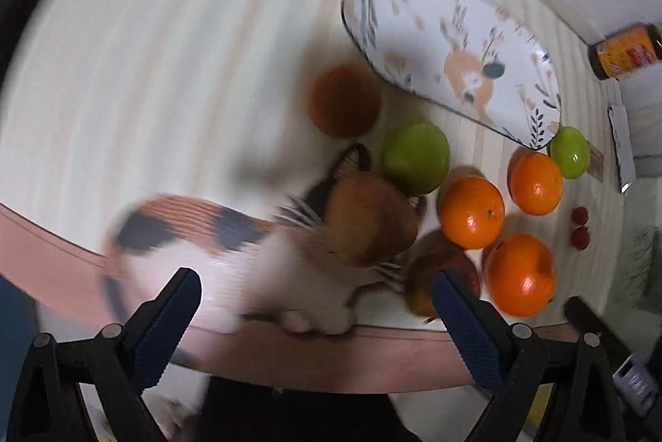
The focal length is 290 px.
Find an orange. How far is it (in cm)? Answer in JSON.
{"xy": [519, 269], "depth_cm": 17.0}
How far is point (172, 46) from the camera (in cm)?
18.4
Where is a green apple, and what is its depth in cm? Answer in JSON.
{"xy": [415, 161], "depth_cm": 17.6}
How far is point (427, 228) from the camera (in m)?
0.204
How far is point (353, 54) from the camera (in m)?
0.200
